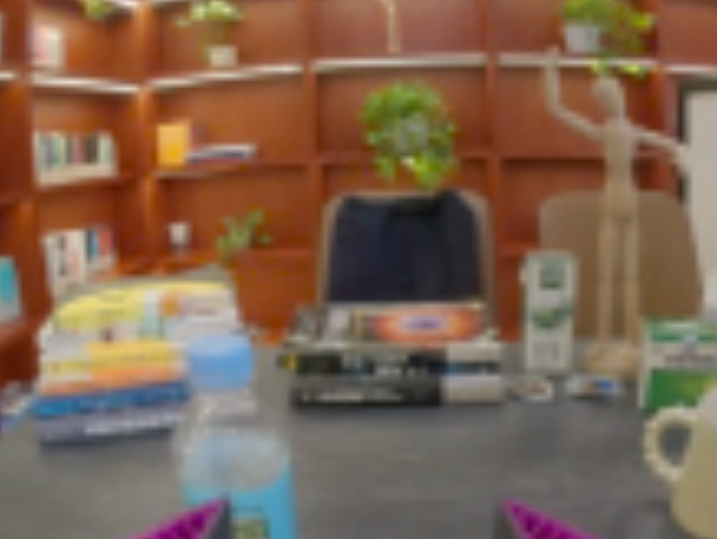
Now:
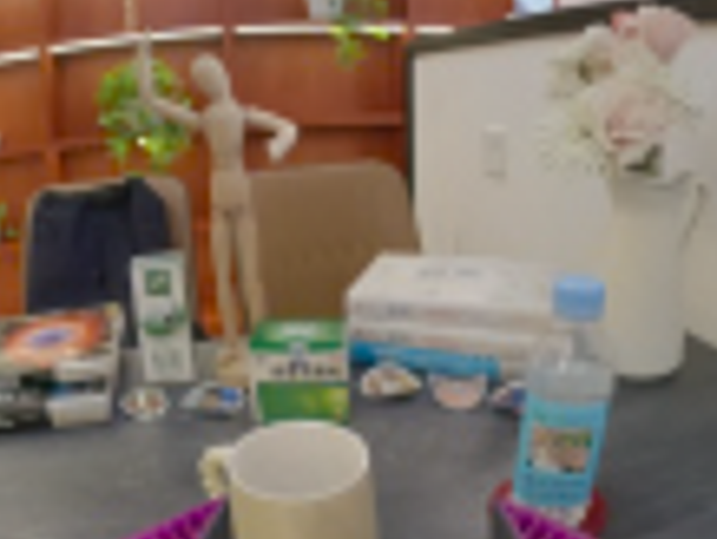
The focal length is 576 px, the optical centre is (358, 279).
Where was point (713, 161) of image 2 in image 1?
out of view
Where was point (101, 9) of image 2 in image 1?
[362, 30]
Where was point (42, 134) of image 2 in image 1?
[306, 147]
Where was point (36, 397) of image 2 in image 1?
[427, 375]
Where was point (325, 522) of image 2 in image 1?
out of view
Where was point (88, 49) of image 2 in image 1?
[351, 68]
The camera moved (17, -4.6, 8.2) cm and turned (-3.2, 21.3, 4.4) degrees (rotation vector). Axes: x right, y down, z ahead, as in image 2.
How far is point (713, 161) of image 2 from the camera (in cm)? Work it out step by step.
In image 1: out of view, so can't triangulate
Depth ≈ 56.8 cm
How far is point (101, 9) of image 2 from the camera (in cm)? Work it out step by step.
In image 1: (362, 30)
Lens distortion: too large to triangulate
Depth ≈ 214.7 cm
